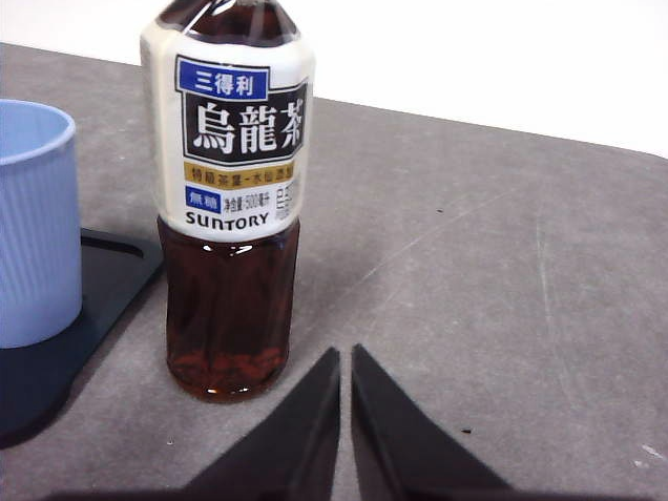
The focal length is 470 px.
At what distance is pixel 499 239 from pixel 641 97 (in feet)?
1.350

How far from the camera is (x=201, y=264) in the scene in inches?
7.68

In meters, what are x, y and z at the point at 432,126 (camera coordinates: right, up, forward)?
(0.135, 0.171, 0.650)

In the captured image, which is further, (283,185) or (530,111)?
(530,111)

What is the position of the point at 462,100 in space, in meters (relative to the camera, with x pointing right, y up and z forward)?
(0.183, 0.214, 0.673)

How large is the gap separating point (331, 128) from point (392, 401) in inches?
20.77

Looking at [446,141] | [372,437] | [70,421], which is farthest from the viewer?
[446,141]

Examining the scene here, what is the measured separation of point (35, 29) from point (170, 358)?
657 millimetres

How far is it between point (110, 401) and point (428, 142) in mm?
476

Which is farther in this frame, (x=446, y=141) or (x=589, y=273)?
(x=446, y=141)

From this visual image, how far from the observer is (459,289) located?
35.1 centimetres

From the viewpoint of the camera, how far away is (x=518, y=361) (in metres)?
0.298

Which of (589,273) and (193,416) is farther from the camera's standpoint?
(589,273)

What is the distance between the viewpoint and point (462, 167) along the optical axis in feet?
1.793

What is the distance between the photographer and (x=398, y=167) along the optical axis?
0.521 meters

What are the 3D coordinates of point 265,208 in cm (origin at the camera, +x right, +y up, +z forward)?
(-2.7, 1.6, 18.6)

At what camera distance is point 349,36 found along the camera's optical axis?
64.2cm

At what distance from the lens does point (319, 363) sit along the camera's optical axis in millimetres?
110

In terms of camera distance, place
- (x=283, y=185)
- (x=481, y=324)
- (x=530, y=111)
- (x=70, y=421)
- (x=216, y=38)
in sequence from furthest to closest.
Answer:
(x=530, y=111) > (x=481, y=324) > (x=70, y=421) > (x=283, y=185) > (x=216, y=38)

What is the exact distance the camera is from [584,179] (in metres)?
0.568

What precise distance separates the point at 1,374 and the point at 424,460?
9.39 inches

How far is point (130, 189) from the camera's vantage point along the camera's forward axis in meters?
0.399

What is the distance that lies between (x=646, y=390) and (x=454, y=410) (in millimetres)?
133
